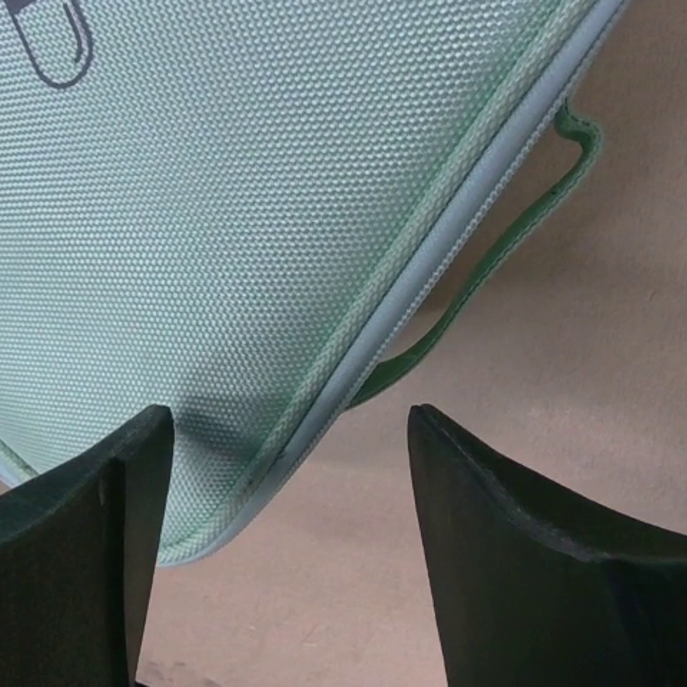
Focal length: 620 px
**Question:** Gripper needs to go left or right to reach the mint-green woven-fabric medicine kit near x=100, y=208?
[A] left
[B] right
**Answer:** [A] left

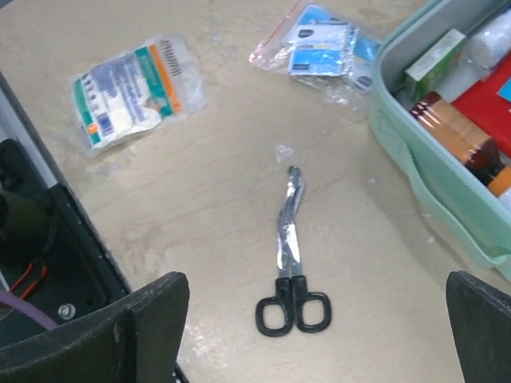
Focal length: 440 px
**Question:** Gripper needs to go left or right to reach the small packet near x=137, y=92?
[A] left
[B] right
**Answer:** [A] left

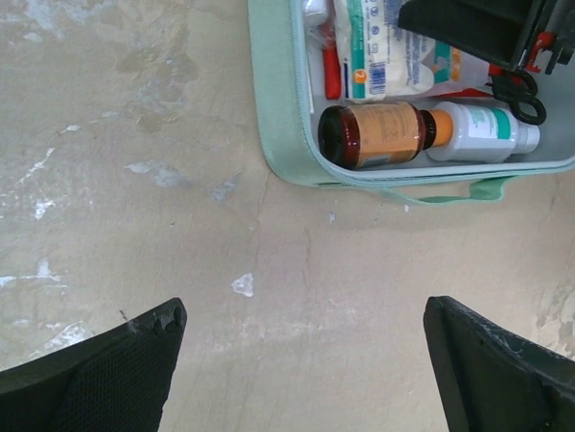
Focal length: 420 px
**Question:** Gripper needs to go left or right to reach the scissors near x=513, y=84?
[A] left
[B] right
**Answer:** [B] right

